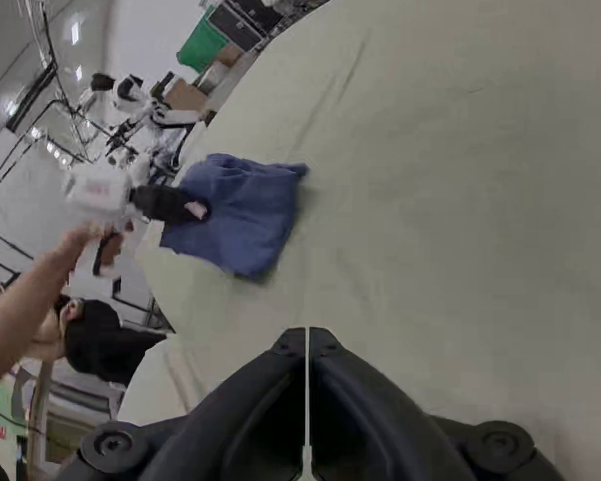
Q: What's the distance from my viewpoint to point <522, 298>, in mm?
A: The depth is 157 millimetres.
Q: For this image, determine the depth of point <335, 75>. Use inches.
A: It's roughly 20 inches from the lens.
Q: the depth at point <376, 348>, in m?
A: Looks like 0.23 metres.
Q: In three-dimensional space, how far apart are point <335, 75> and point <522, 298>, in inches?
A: About 21 inches.
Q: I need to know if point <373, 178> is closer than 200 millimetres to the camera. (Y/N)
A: N
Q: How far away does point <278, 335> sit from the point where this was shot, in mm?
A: It's roughly 314 millimetres from the lens.
